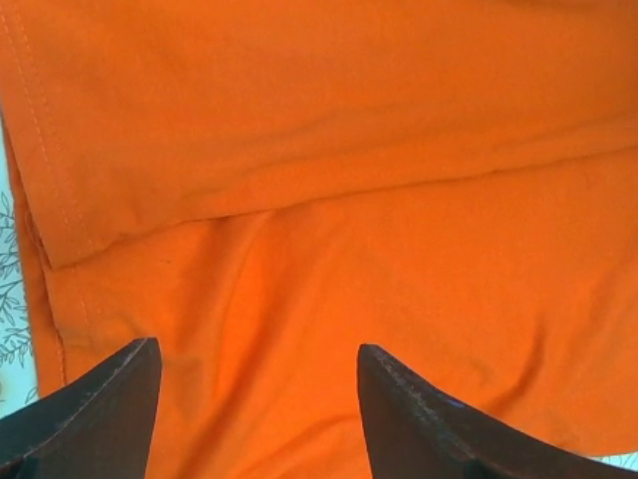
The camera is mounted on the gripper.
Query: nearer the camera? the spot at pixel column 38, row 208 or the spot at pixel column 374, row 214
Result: spot at pixel column 38, row 208
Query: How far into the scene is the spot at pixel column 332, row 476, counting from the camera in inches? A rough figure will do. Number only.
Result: 11
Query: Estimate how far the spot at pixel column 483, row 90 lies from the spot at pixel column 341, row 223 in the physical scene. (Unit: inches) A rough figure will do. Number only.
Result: 4
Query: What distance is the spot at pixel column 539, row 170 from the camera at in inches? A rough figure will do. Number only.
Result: 12
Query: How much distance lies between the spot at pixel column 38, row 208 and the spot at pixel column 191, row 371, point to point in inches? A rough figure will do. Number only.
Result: 4
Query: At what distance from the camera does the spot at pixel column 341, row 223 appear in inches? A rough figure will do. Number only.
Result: 11
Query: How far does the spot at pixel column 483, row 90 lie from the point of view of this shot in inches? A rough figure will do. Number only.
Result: 12
